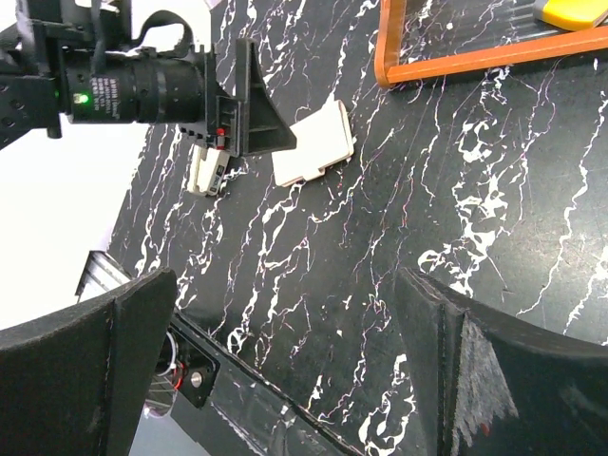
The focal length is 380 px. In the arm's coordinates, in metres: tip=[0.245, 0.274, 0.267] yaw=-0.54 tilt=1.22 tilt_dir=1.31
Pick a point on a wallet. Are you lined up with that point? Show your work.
Wallet: at (314, 145)
Where the gripper would land, going straight down: (449, 301)
Gap right in the image ≈ -0.129 m
Gap up in the image ≈ 0.184 m
Image right, in the arm's axes = (cos(yaw), sin(yaw)) = (cos(-0.54), sin(-0.54)) = (0.858, -0.514)
Image up, in the arm's axes = (-sin(yaw), cos(yaw)) = (0.514, 0.858)
Move = gap right × image right + gap up × image up = -0.129 × (0.858, -0.514) + 0.184 × (0.514, 0.858) = (-0.016, 0.224) m
Target = tip + move = (0.245, 0.274) + (-0.016, 0.224) = (0.229, 0.498) m
Distance to move = √((-0.016)² + 0.224²) = 0.225 m
Lined up (within 0.02 m)? 0.225 ≥ 0.02, so no
